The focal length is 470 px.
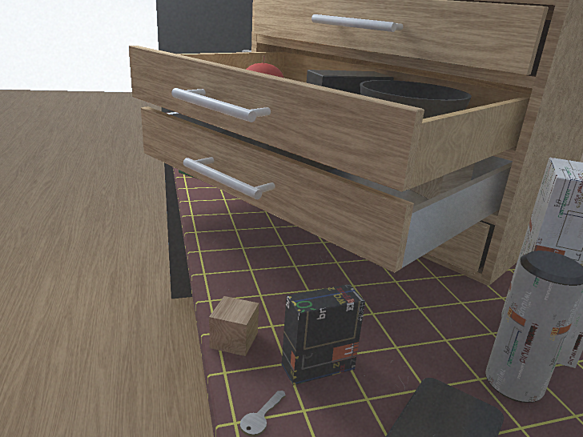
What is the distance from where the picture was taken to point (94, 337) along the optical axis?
1.436 m

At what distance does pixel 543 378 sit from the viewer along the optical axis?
1.352ft

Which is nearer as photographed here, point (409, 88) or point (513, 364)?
point (513, 364)

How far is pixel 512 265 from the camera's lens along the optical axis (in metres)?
0.662

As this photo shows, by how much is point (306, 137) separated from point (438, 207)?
14.6 centimetres

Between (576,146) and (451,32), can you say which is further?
(576,146)

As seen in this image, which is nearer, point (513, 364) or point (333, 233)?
point (513, 364)

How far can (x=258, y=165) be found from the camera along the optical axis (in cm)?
53.1

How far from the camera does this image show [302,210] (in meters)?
0.500

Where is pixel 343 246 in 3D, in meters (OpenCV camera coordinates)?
(0.052, 0.028, 0.472)

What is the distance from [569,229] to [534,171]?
17.9 cm

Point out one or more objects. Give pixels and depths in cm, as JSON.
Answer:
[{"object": "box", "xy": [321, 333], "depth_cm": 41.6}, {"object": "key", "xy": [259, 418], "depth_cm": 39.1}, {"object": "block", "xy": [233, 326], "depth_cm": 45.1}, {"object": "can", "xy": [535, 324], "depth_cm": 39.2}]

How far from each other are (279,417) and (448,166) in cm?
27.2

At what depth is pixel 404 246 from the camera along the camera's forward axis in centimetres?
43.0

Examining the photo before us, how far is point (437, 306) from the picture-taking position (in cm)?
56.0

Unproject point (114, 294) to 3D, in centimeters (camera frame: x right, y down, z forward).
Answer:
(-60.9, 26.1, 164.5)

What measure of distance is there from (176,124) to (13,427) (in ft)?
3.095

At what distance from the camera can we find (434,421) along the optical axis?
1.285 ft
